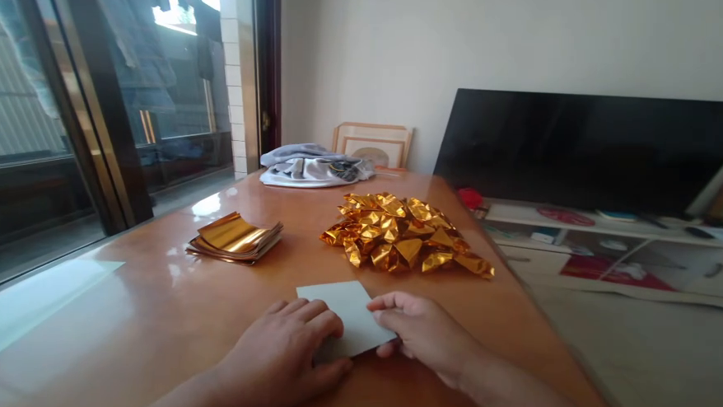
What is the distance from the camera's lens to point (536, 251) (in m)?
1.55

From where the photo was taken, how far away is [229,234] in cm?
52.9

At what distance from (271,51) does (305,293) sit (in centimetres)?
144.5

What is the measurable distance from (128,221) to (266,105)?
3.169ft

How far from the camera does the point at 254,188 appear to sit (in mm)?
1681

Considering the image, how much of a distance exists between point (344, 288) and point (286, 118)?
1389 mm

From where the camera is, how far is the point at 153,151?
1159 mm

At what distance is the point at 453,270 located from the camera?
53.5 centimetres

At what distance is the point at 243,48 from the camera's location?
1145 millimetres

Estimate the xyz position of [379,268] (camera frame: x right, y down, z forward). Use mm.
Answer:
(32, 158, 509)

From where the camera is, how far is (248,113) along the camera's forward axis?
1383mm

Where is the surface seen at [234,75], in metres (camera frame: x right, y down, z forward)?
(-0.682, -0.912, 1.270)

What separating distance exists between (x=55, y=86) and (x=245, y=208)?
4.390 ft

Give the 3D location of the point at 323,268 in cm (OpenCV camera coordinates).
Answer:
(-7.3, 16.1, 50.7)

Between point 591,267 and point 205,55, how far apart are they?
3306 mm

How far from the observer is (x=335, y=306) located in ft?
1.29

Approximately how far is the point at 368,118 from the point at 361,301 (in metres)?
1.73

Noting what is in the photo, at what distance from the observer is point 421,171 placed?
6.319 ft

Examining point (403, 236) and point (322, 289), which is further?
point (403, 236)
